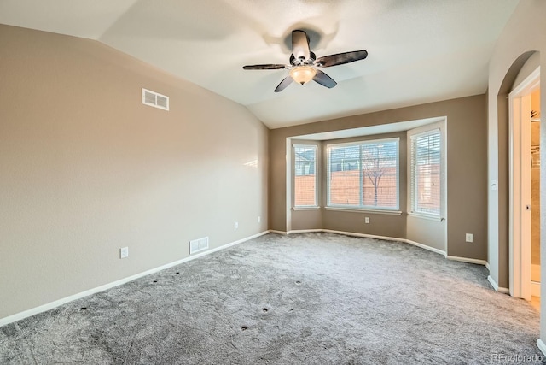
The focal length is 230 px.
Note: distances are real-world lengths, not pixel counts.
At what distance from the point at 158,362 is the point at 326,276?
6.98ft

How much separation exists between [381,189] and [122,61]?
16.8 feet

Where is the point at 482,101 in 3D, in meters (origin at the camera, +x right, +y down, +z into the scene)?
(3.20, -1.24, 3.56)

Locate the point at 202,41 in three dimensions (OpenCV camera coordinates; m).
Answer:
(-0.80, -1.61, 2.67)

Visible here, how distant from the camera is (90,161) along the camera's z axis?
2656 mm

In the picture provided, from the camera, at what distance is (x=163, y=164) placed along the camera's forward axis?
3.41 meters

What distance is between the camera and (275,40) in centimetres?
266

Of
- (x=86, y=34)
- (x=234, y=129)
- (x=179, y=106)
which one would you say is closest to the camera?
(x=86, y=34)

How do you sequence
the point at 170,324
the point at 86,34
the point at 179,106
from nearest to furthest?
the point at 170,324 < the point at 86,34 < the point at 179,106

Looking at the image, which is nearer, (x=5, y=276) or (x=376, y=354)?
(x=376, y=354)

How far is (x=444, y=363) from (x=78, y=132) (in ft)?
12.8

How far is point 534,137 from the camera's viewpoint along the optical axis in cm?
297

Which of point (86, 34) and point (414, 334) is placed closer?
point (414, 334)

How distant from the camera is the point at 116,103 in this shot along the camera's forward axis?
2889 mm

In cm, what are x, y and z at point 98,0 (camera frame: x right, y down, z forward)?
(-149, -155, 199)

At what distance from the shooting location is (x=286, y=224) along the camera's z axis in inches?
217

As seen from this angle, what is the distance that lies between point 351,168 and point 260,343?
450 centimetres

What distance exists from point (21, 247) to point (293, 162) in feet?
15.4

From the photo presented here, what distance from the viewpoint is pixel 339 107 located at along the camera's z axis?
4.57 metres

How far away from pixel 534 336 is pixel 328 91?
12.6ft

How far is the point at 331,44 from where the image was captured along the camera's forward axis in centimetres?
275

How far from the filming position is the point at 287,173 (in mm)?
5574

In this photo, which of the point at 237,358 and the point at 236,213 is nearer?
the point at 237,358
